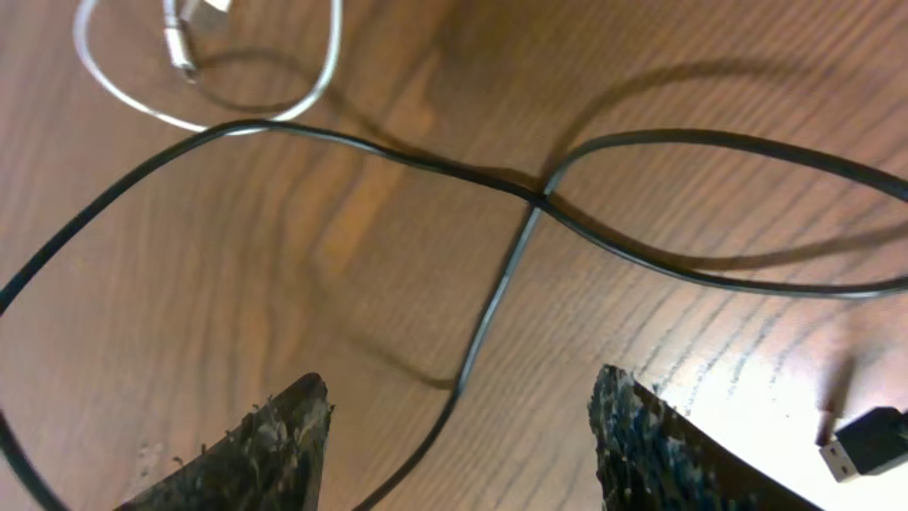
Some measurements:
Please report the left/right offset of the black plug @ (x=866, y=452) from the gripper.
0.145 m to the right
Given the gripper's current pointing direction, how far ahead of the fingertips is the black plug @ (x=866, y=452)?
approximately 0.045 m
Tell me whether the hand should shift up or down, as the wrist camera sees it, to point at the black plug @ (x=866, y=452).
down
